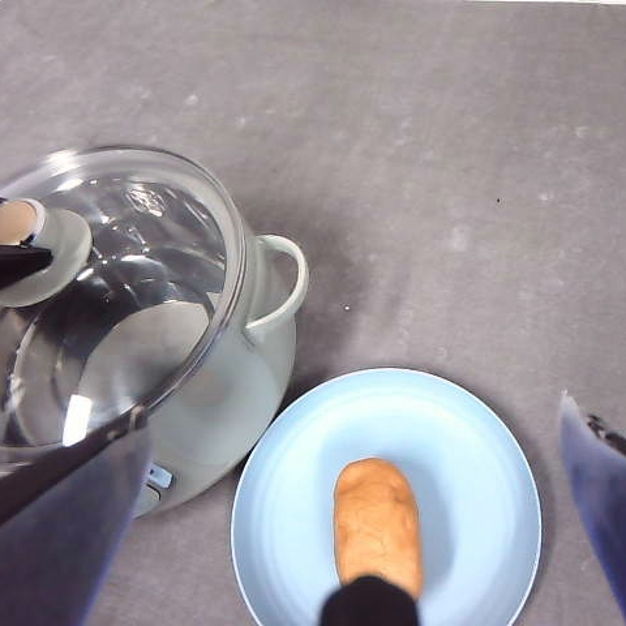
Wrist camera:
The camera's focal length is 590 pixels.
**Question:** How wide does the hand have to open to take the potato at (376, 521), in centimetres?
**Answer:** The potato at (376, 521): about 5.0cm.

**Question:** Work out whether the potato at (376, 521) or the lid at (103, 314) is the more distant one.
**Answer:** The lid is further away.

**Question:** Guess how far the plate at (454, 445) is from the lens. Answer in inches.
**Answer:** Maybe 16.3in.

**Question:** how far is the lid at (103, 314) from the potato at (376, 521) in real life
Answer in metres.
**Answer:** Best guess: 0.293m.

